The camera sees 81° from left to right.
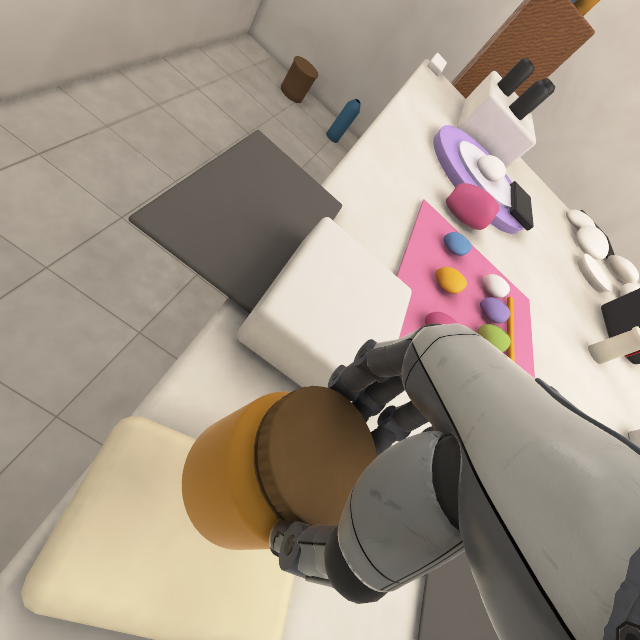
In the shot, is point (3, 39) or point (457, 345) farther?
point (3, 39)

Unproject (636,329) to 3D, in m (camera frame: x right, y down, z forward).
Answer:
(0.772, 0.023, 0.914)

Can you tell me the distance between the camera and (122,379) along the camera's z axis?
1.02 metres

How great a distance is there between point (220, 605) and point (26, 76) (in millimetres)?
1631

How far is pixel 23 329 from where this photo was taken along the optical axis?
0.94 metres

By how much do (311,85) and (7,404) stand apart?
2187 mm

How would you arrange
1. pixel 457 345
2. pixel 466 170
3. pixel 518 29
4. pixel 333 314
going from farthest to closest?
pixel 518 29 > pixel 466 170 > pixel 333 314 > pixel 457 345

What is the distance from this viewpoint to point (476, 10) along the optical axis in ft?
6.26

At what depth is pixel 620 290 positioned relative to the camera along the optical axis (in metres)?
1.51

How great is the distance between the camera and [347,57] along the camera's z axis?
2235 millimetres

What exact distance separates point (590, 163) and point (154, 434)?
107.36 inches

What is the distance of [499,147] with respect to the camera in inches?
48.47

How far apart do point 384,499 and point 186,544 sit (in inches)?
8.55

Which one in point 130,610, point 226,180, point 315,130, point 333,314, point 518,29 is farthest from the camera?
point 315,130

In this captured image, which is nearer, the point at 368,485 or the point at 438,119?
the point at 368,485

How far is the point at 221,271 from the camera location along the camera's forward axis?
421 millimetres

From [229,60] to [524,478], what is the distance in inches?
99.83

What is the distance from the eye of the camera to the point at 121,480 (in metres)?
0.25

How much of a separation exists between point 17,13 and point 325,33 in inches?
65.35

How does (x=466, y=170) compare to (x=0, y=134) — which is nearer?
(x=466, y=170)

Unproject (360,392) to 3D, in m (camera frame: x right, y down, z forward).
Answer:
(0.021, 0.038, 0.196)

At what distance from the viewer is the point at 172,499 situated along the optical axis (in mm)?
259

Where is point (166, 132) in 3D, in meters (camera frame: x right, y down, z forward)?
(-0.632, -0.773, 1.543)
